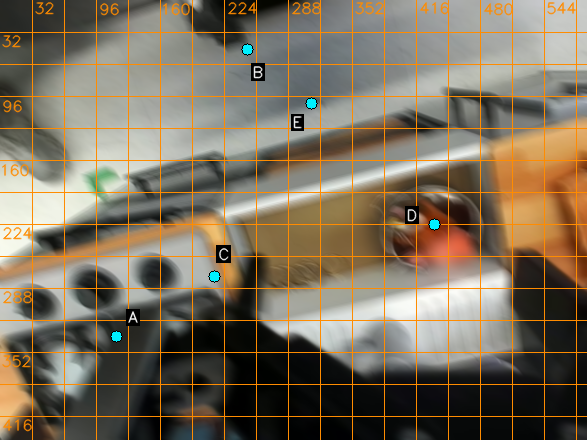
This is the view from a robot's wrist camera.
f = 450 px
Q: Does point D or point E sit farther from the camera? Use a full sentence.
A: Of point D and point E, the more distant from the viewpoint is point E.
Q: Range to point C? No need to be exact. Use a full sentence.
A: In this image, the depth of point C is roughly 55 centimetres.
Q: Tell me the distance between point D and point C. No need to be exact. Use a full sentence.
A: Point D and point C are 30 centimetres apart.
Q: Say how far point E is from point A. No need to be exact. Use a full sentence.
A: Point E and point A sit about 104 centimetres from each other.
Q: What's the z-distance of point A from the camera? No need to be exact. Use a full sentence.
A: The depth of point A is 10 centimetres.
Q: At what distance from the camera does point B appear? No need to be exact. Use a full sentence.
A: The distance between the camera and point B comes out to 106 centimetres.
